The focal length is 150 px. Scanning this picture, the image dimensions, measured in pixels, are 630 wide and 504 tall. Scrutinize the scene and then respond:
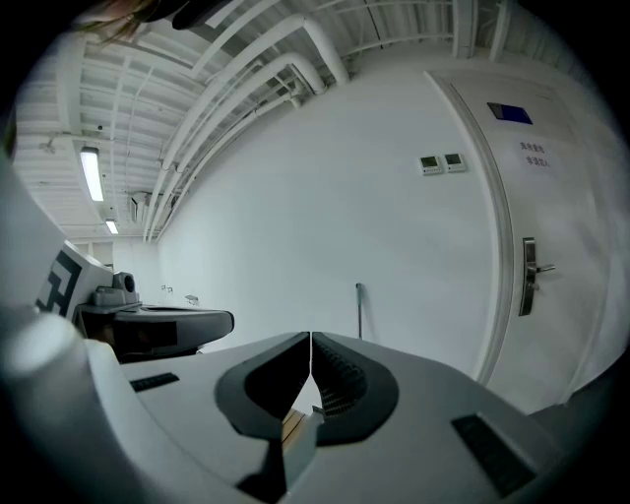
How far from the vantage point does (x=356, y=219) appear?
0.685 meters

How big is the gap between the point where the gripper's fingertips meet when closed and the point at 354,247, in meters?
0.622

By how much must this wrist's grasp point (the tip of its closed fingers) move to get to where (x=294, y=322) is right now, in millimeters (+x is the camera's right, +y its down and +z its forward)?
(-119, 371, 754)

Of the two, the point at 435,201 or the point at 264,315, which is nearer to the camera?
the point at 435,201

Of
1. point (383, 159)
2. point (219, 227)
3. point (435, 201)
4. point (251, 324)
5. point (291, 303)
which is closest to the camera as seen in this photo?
point (435, 201)

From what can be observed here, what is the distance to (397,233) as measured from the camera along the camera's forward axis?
59.9 cm

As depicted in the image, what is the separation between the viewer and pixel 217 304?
131.9cm

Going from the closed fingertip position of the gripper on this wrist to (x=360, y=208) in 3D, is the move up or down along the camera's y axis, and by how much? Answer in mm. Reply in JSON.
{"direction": "up", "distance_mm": 268}

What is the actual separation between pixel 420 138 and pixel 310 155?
60.3cm

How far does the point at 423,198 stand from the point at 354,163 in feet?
1.221

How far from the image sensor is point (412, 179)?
55.4 cm

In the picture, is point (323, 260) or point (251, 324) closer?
point (323, 260)

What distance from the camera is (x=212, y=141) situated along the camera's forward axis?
41.88 inches

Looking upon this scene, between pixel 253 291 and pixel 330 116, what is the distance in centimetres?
129.5

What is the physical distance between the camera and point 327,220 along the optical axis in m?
0.755

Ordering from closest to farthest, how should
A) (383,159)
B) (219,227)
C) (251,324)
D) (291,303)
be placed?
(383,159) < (291,303) < (251,324) < (219,227)

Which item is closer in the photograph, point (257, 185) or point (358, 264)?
point (358, 264)

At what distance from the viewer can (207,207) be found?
141.6 centimetres

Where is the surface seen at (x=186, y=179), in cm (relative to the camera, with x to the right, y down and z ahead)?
(-168.8, -96.7, 146.7)

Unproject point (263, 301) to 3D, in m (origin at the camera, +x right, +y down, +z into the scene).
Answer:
(-0.365, 0.340, 0.985)

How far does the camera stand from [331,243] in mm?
747

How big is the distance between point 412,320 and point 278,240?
84.3cm

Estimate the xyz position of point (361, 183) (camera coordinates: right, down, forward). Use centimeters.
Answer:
(22.5, -34.0, 66.7)

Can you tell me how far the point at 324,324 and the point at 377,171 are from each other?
2.724 ft

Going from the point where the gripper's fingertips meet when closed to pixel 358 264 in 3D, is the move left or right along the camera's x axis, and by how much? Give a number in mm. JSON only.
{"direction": "right", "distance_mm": 211}

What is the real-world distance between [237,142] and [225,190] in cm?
51.9

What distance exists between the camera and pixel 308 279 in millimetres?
810
